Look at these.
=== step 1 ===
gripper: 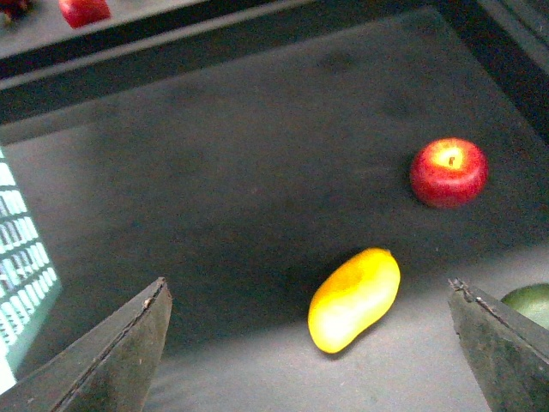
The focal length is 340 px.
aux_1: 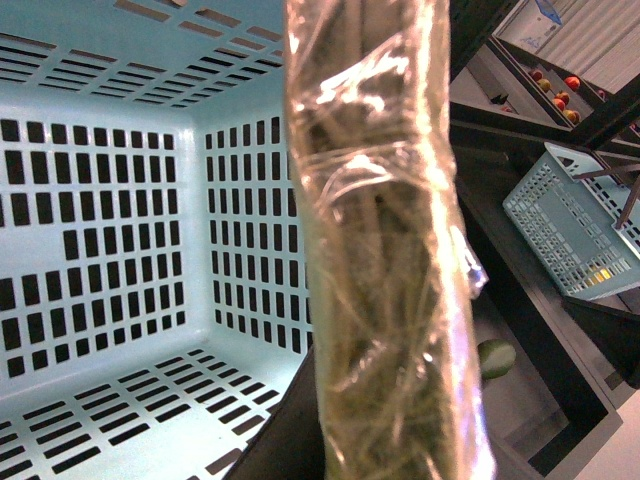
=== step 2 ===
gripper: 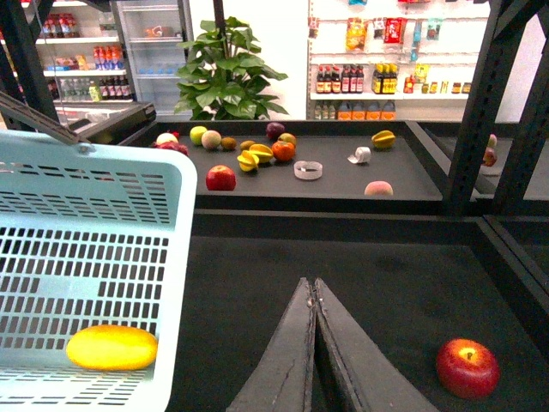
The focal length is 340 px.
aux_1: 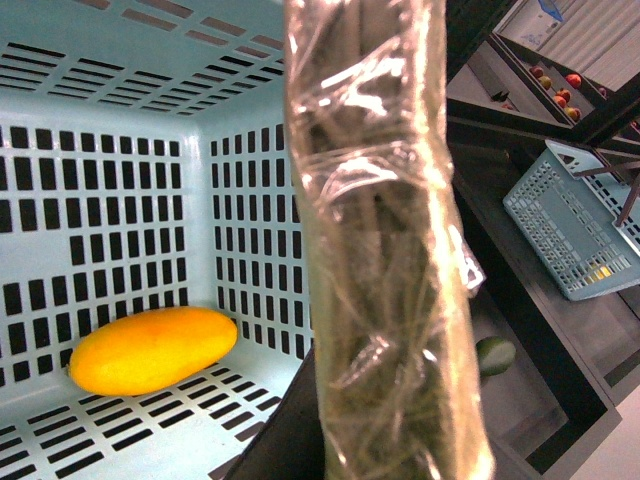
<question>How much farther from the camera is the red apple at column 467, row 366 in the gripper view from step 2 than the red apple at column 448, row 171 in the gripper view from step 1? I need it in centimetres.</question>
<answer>11.4 centimetres.</answer>
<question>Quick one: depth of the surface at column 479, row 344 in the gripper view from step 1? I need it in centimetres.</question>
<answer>About 8.6 centimetres.</answer>
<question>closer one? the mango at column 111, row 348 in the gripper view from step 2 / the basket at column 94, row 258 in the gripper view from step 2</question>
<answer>The mango.</answer>
